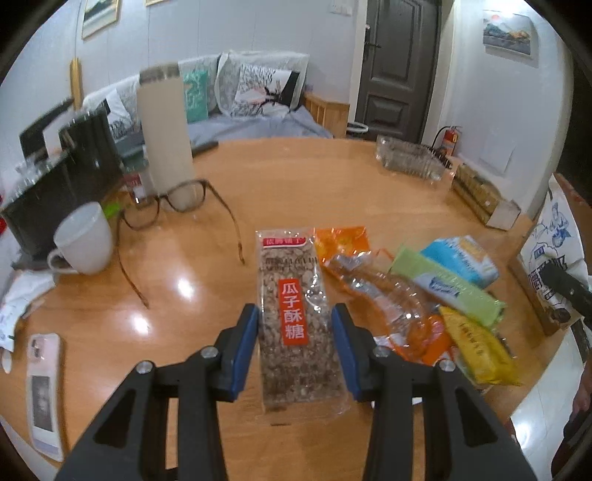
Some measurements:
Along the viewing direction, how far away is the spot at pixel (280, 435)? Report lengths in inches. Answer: about 4.6 inches
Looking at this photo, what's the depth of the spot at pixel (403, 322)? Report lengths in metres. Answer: about 0.171 metres
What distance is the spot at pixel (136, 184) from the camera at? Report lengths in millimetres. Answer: about 272 millimetres
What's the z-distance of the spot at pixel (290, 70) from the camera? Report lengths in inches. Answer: about 44.1 inches
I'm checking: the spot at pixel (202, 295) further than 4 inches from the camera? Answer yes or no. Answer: yes
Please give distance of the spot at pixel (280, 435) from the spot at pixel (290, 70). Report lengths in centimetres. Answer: about 163.1 centimetres
